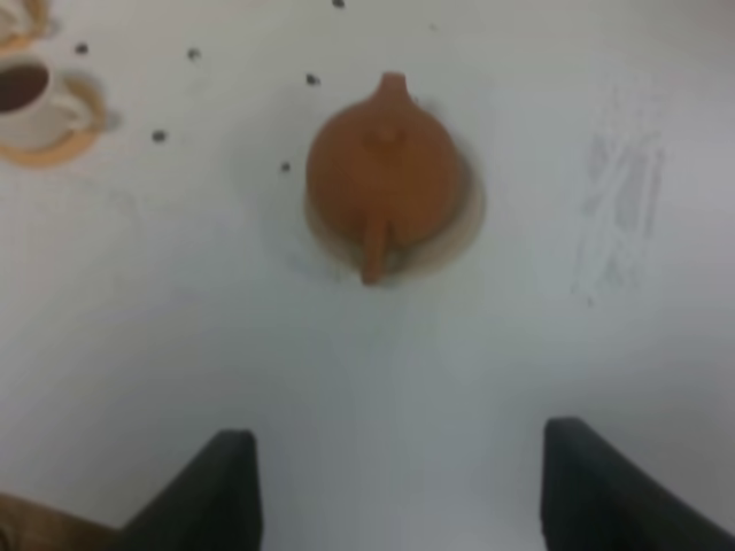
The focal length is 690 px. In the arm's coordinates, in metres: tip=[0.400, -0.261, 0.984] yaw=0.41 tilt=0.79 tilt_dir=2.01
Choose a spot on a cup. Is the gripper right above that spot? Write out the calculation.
Cup: pixel (29, 99)
Where the gripper would land: (388, 531)
Offset right in the picture ~ -0.211 m
Offset up in the picture ~ 0.244 m
Picture right, in the arm's axes = (cos(yaw), sin(yaw)) = (cos(0.41), sin(0.41)) = (0.917, 0.399)
Picture up, in the arm's axes = (-sin(yaw), cos(yaw)) = (-0.399, 0.917)
Move = offset right * picture right + offset up * picture up = -0.211 * (0.917, 0.399) + 0.244 * (-0.399, 0.917) = (-0.291, 0.140) m
New position = tip + move = (0.400, -0.261) + (-0.291, 0.140) = (0.109, -0.121) m
Distance to move = sqrt((-0.291)**2 + 0.140**2) = 0.323 m
Lined up (within 0.02 m)? 0.323 >= 0.02, so no
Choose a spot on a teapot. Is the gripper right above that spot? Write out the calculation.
Teapot: pixel (385, 172)
Where the gripper would land: (388, 531)
Offset right in the picture ~ 0.002 m
Offset up in the picture ~ 0.173 m
Picture right, in the arm's axes = (cos(yaw), sin(yaw)) = (cos(0.41), sin(0.41)) = (0.917, 0.399)
Picture up, in the arm's axes = (-sin(yaw), cos(yaw)) = (-0.399, 0.917)
Move = offset right * picture right + offset up * picture up = 0.002 * (0.917, 0.399) + 0.173 * (-0.399, 0.917) = (-0.067, 0.159) m
New position = tip + move = (0.400, -0.261) + (-0.067, 0.159) = (0.333, -0.102) m
Distance to move = sqrt((-0.067)**2 + 0.159**2) = 0.173 m
Lined up (within 0.02 m)? 0.173 >= 0.02, so no
